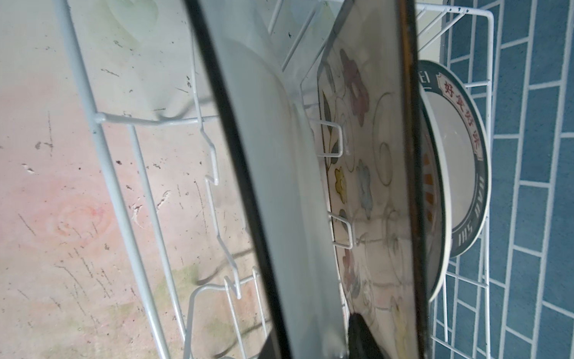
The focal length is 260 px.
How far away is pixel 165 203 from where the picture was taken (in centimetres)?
24.8

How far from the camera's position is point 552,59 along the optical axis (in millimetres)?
306

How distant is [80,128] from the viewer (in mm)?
218

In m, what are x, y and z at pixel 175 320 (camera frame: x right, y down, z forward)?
(-0.105, 0.126, 0.261)

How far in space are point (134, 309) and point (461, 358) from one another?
53.8cm

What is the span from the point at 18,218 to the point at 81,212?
3.4 cm

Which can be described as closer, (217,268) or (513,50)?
(217,268)

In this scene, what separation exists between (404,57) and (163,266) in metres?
0.258

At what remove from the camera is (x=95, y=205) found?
227 millimetres

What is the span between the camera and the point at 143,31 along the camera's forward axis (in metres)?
0.227

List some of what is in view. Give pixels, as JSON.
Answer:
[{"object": "flowered square plate", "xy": [371, 137]}]

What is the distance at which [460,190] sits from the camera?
0.203m

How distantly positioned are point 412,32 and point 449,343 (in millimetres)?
596

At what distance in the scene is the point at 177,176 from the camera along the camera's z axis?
24.9cm

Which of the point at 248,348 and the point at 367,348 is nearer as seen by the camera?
the point at 367,348

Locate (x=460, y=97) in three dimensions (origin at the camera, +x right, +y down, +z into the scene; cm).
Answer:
(13.2, -5.9, 18.4)

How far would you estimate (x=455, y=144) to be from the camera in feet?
0.670

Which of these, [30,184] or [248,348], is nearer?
[30,184]
